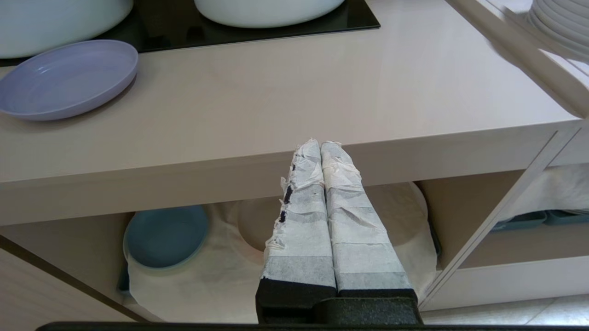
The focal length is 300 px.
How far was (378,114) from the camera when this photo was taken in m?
0.372

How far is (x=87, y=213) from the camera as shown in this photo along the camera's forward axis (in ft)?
1.301

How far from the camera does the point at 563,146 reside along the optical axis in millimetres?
397

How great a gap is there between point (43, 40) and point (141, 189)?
0.362 meters

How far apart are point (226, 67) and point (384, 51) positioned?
9.81 inches

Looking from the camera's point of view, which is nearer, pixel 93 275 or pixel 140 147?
pixel 140 147

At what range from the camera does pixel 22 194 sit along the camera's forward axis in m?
0.351

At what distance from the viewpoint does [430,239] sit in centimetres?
70.7

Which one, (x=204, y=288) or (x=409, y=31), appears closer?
(x=409, y=31)

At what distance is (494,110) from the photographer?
0.367 metres

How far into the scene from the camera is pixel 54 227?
540 millimetres

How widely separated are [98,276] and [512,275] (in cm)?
102.7

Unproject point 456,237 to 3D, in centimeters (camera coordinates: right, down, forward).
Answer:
(35.1, 15.2, 65.2)

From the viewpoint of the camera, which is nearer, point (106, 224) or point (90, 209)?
point (90, 209)

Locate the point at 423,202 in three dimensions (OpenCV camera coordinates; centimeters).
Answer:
(32.2, 8.5, 75.4)

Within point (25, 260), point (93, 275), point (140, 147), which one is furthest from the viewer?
point (93, 275)

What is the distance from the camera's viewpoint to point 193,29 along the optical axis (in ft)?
1.795

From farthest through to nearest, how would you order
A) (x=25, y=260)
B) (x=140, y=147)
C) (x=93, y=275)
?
1. (x=93, y=275)
2. (x=25, y=260)
3. (x=140, y=147)

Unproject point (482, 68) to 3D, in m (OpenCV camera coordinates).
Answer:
(0.266, -0.144, 0.425)

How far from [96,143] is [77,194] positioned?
66 millimetres

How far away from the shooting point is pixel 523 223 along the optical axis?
0.759 meters

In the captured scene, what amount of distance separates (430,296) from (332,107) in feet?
2.405

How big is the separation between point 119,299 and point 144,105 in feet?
1.839
